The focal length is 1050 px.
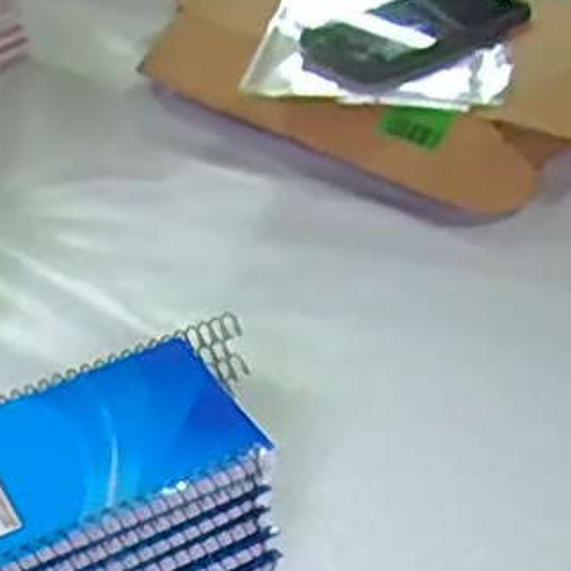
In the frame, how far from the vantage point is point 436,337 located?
595mm

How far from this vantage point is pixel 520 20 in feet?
2.77

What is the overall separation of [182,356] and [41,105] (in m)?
0.44

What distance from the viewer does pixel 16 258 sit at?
0.67 m

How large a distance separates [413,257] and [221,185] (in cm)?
14.8

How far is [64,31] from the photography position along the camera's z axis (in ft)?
3.16

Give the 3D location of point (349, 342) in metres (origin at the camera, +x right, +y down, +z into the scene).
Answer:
(0.036, 0.032, 0.591)

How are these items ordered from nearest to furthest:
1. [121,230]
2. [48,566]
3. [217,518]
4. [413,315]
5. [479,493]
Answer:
[48,566] → [217,518] → [479,493] → [413,315] → [121,230]

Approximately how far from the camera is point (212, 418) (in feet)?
1.34

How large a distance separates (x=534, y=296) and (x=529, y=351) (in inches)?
1.73

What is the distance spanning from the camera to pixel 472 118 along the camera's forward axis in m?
0.67

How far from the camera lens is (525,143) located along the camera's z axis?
69.2 centimetres

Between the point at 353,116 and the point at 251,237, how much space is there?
4.46 inches

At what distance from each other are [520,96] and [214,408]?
0.62 meters

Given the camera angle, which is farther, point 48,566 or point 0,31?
point 0,31

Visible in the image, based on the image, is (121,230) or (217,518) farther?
(121,230)

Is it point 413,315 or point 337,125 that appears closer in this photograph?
point 413,315

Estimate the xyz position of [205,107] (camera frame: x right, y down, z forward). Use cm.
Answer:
(-5.8, -12.9, 77.7)

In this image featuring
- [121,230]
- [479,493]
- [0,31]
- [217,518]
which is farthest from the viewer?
[0,31]

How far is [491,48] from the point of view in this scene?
0.78 m

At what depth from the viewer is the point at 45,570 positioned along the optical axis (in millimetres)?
360

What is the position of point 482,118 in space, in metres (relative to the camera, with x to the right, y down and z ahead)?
(0.127, -0.107, 0.685)

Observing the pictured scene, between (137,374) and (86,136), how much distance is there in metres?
0.39
